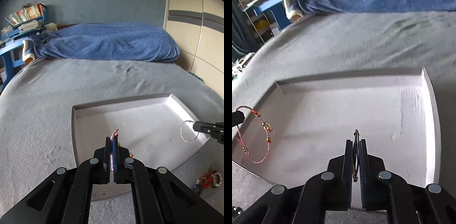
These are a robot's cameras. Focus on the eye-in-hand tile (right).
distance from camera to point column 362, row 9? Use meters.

0.685 m

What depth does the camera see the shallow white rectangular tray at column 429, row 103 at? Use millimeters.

170 mm

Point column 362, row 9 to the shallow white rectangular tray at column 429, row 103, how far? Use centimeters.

72.8 cm

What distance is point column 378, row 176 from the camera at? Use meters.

0.076 m

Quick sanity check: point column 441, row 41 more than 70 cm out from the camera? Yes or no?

No

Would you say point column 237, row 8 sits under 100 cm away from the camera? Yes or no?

No

